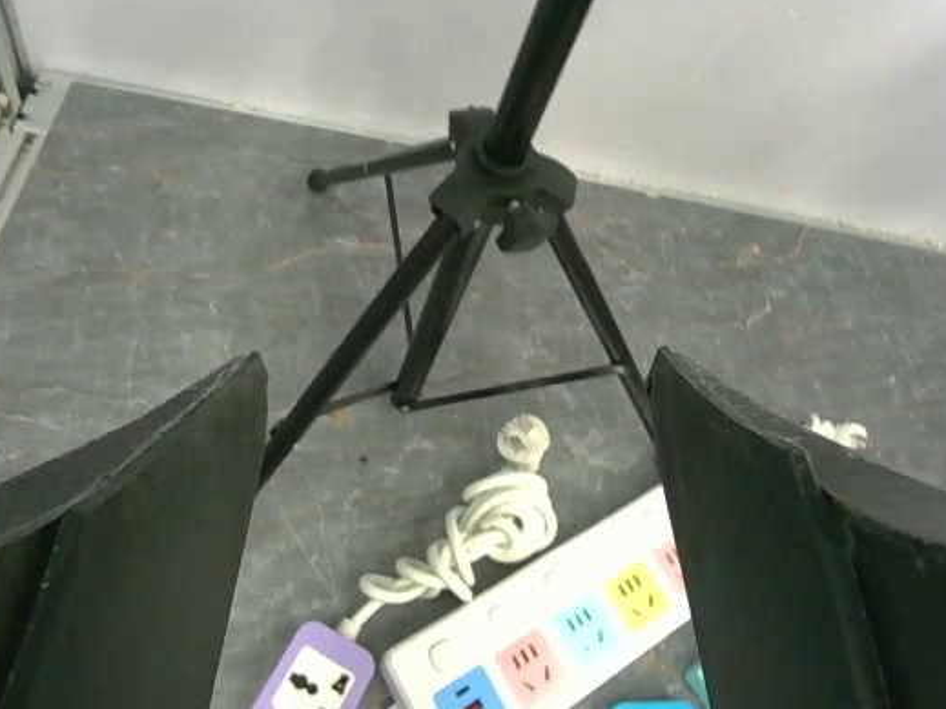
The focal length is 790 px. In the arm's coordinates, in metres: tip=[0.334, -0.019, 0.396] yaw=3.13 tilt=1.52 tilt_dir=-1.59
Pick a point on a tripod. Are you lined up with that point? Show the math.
Tripod: at (496, 197)
Spot straight below the gripper: (320, 698)
Offset right in the image ≈ 0.038 m
Offset up in the image ≈ 0.150 m
Image right, in the arm's axes = (cos(yaw), sin(yaw)) = (cos(3.13), sin(3.13)) = (-1.000, 0.012)
Image up, in the arm's axes = (-sin(yaw), cos(yaw)) = (-0.012, -1.000)
Move = offset right * image right + offset up * image up = 0.038 * (-1.000, 0.012) + 0.150 * (-0.012, -1.000) = (-0.040, -0.150) m
Target = tip + move = (0.334, -0.019) + (-0.040, -0.150) = (0.294, -0.169) m
Length of the move = sqrt((-0.040)^2 + (-0.150)^2) = 0.155 m
Lined up (within 0.02 m)? 0.155 >= 0.02, so no
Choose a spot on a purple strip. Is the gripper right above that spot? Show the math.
Purple strip: at (316, 677)
Spot straight below the gripper: (320, 698)
Offset right in the image ≈ -0.005 m
Offset up in the image ≈ 0.006 m
Image right, in the arm's axes = (cos(yaw), sin(yaw)) = (cos(3.13), sin(3.13)) = (-1.000, 0.012)
Image up, in the arm's axes = (-sin(yaw), cos(yaw)) = (-0.012, -1.000)
Move = offset right * image right + offset up * image up = -0.005 * (-1.000, 0.012) + 0.006 * (-0.012, -1.000) = (0.005, -0.006) m
Target = tip + move = (0.334, -0.019) + (0.005, -0.006) = (0.339, -0.025) m
Length of the move = sqrt(0.005^2 + (-0.006)^2) = 0.008 m
Lined up (within 0.02 m)? 0.008 < 0.02, so yes
